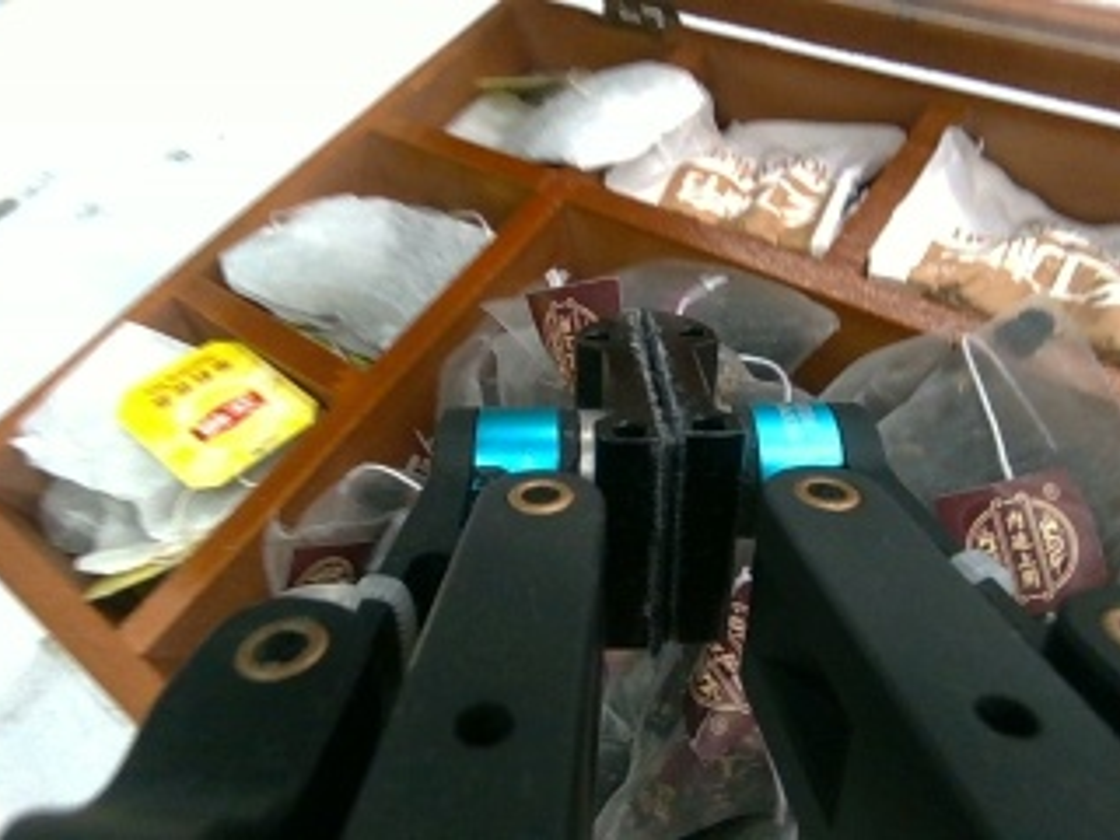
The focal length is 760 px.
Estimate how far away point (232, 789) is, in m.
0.047
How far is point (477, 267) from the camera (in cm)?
15.8
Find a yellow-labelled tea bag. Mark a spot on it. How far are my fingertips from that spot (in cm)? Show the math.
Where the fingertips would meet: at (637, 463), depth ~ 11.2 cm
Yellow-labelled tea bag: at (211, 411), depth ~ 14.6 cm
Forward = object depth - fingertip depth = 14.6 - 11.2 = 3.4 cm
Right of the fingertips ~ -7.9 cm
Down from the fingertips ~ -0.8 cm
Straight-line distance = sqrt(forward**2 + right**2 + down**2) = sqrt(3.4**2 + (-7.9)**2 + (-0.8)**2) = 8.6 cm
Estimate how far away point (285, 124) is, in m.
0.288
